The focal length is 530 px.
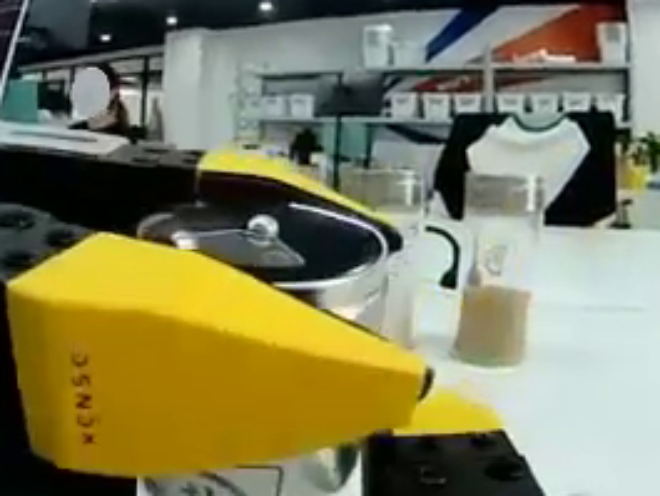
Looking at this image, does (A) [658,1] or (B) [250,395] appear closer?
(B) [250,395]

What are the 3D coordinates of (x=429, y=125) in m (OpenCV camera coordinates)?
(1.024, -1.198, 5.156)

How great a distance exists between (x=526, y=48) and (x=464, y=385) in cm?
521.1

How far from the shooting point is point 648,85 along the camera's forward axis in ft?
13.466

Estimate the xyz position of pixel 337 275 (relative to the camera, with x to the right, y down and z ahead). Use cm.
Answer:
(0.1, 0.4, 7.6)

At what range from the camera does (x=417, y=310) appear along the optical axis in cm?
46.1

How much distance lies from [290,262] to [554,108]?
16.737ft

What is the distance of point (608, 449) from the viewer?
0.218 metres

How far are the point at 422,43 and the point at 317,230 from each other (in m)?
5.592

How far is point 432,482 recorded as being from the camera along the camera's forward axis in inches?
3.04

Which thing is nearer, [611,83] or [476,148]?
[476,148]

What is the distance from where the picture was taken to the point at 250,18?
5.408m

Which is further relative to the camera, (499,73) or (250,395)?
(499,73)

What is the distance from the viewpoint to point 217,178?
0.364 ft

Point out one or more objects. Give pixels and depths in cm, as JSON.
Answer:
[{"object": "held bottle", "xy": [491, 265], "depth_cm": 32.2}]

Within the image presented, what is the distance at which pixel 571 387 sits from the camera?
29.3cm

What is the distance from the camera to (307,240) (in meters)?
0.086

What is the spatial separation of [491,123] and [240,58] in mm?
4875
